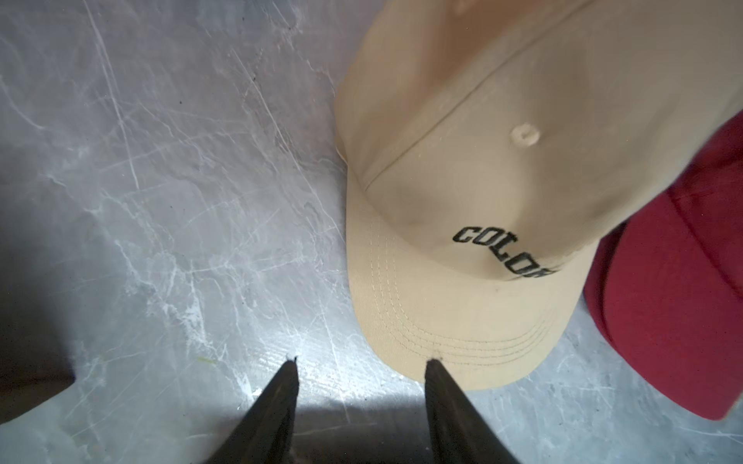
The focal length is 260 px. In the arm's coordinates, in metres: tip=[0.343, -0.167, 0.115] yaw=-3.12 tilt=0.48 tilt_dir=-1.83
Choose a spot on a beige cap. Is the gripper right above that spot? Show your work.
Beige cap: pixel (522, 116)
Where the gripper would land: (344, 298)
Gap right in the picture ≈ 0.050 m
Gap up in the picture ≈ 0.084 m
Picture right, in the arm's axes = (cos(yaw), sin(yaw)) = (cos(-3.12), sin(-3.12)) = (-1.000, -0.022)
Picture up, in the arm's axes = (-sin(yaw), cos(yaw)) = (0.022, -1.000)
Move = gap right * picture right + gap up * picture up = 0.050 * (-1.000, -0.022) + 0.084 * (0.022, -1.000) = (-0.048, -0.085) m
Target = tip + move = (0.343, -0.167) + (-0.048, -0.085) = (0.295, -0.252) m
Distance to move = sqrt((-0.048)^2 + (-0.085)^2) = 0.098 m
Lined up (within 0.02 m)? 0.098 >= 0.02, so no
